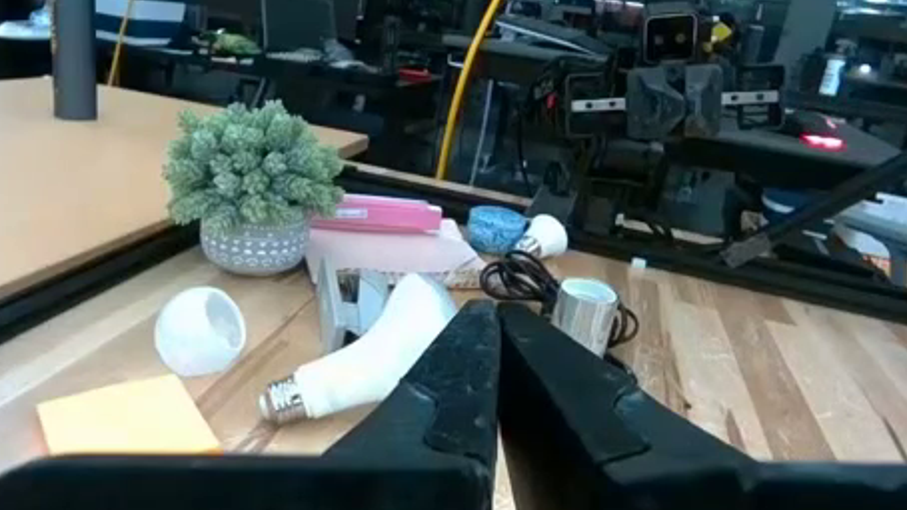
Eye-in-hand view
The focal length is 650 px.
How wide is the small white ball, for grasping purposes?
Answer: 6.0cm or so.
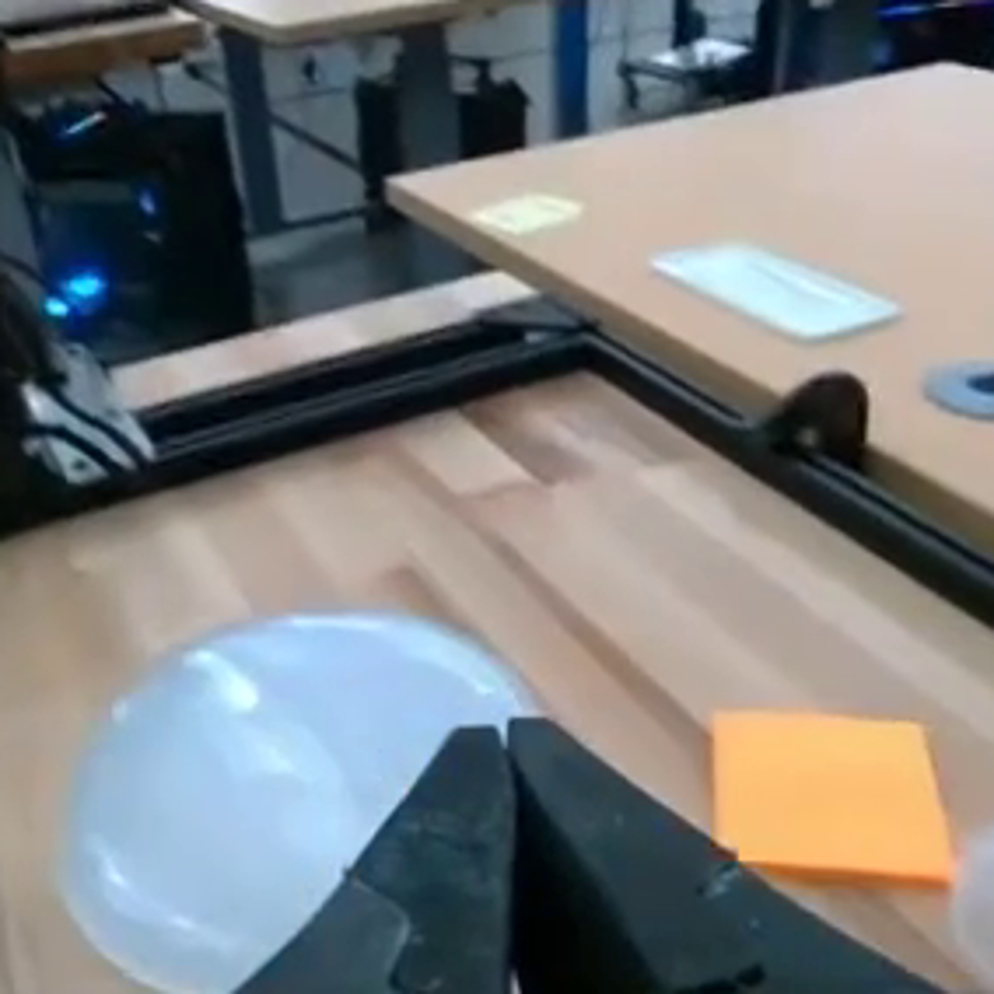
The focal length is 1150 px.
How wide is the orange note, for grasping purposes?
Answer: 7.8cm or so.
